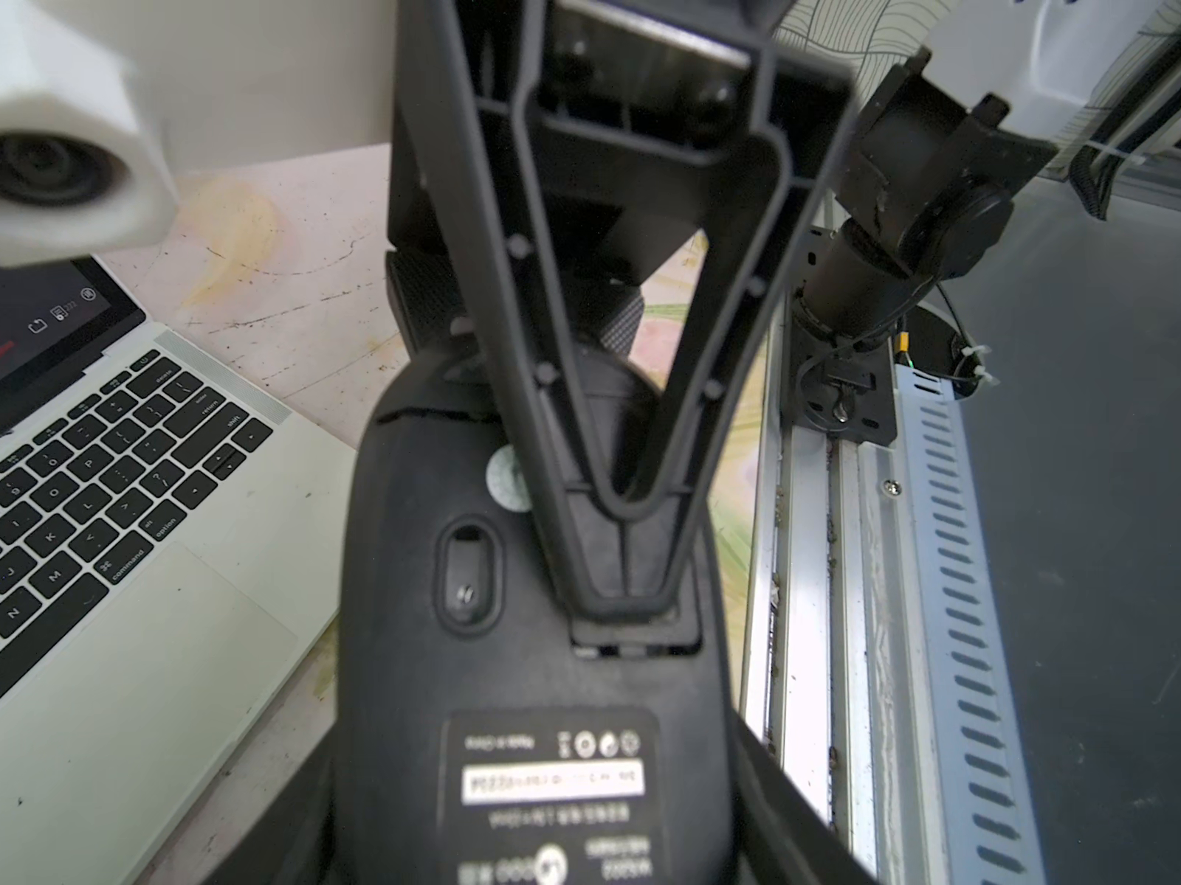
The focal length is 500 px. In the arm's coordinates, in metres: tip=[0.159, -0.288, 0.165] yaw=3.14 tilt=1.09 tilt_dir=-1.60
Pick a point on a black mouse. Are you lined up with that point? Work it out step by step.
Black mouse: at (418, 728)
Spot straight below the gripper: (534, 711)
Error right in the image ≈ -0.016 m
Error up in the image ≈ -0.006 m
Image right, in the arm's axes = (cos(yaw), sin(yaw)) = (cos(3.14), sin(3.14)) = (-1.000, 0.002)
Image up, in the arm's axes = (-sin(yaw), cos(yaw)) = (-0.002, -1.000)
Move = error right × image right + error up × image up = -0.016 × (-1.000, 0.002) + (-0.006) × (-0.002, -1.000) = (0.016, 0.006) m
New position = tip + move = (0.159, -0.288) + (0.016, 0.006) = (0.175, -0.282) m
Distance to move = √(0.016² + 0.006²) = 0.017 m
Lined up (within 0.02 m)? 0.017 < 0.02, so yes
